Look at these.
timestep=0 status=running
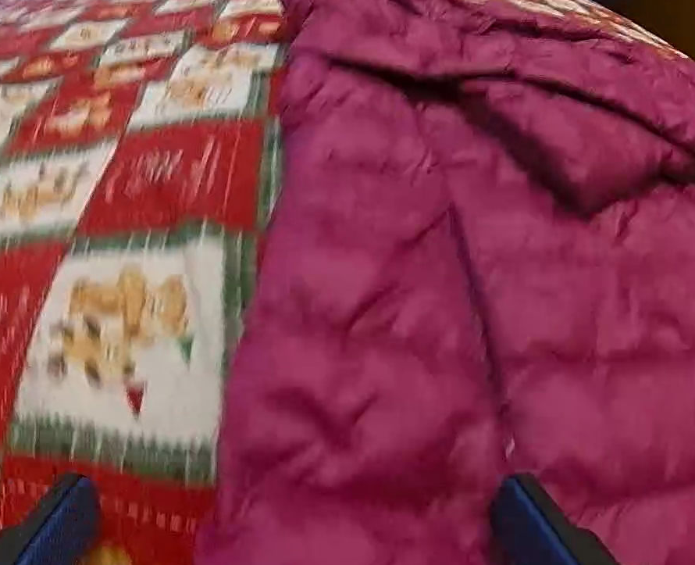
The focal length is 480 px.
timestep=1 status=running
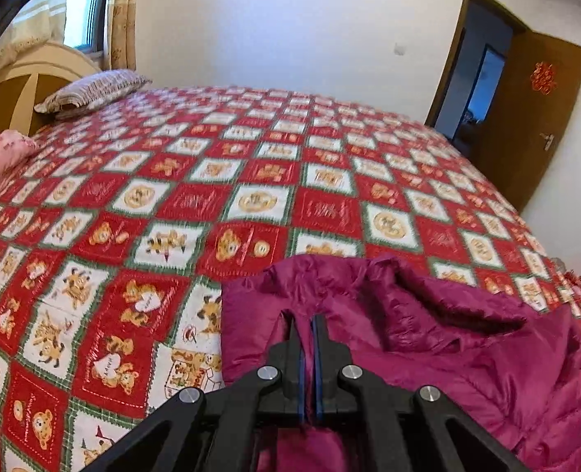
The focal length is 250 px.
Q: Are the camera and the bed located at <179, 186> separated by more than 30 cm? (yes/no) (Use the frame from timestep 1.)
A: yes
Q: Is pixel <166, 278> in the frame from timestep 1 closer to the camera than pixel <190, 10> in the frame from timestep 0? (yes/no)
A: yes
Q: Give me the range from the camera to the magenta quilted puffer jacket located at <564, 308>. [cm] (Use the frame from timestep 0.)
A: 14.1
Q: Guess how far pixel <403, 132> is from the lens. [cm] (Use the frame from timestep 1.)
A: 80.8
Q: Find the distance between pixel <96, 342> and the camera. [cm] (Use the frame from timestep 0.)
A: 14.0
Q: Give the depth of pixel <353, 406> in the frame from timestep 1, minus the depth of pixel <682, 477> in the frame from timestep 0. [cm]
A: -4.5
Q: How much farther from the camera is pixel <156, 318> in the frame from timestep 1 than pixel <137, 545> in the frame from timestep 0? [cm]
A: 11.0
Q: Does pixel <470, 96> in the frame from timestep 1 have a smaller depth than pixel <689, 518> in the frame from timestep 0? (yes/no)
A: no
